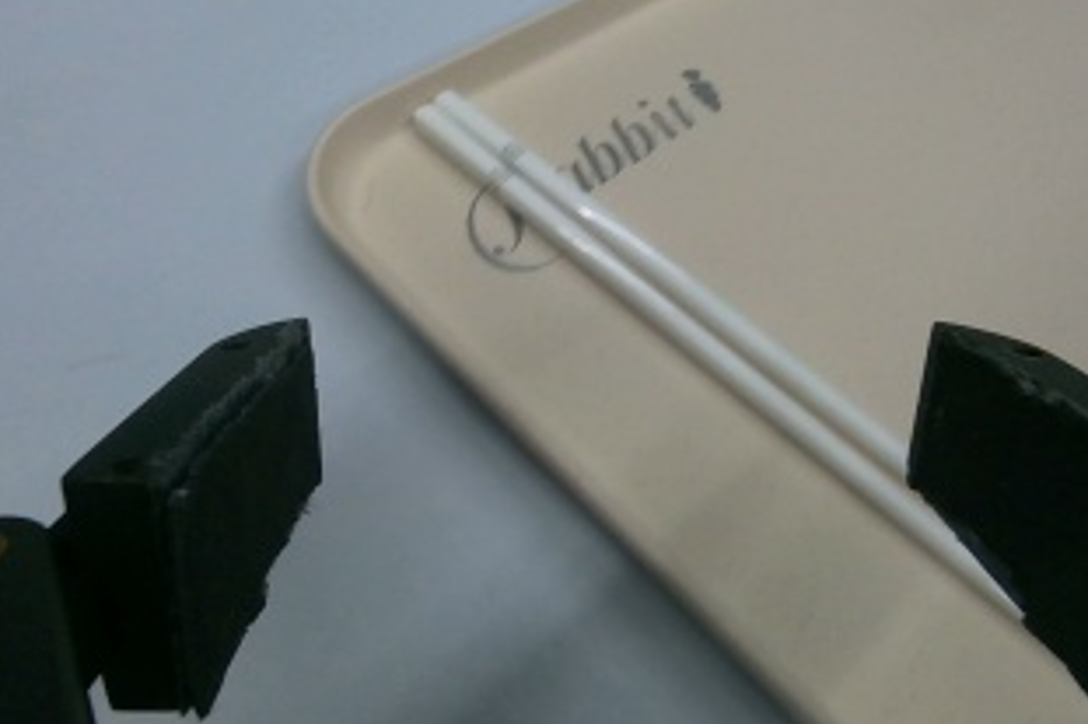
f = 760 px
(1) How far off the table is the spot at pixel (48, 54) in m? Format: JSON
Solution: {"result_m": 0.000}
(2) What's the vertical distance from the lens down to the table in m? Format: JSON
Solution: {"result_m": 0.159}
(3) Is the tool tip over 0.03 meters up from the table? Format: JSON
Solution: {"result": true}
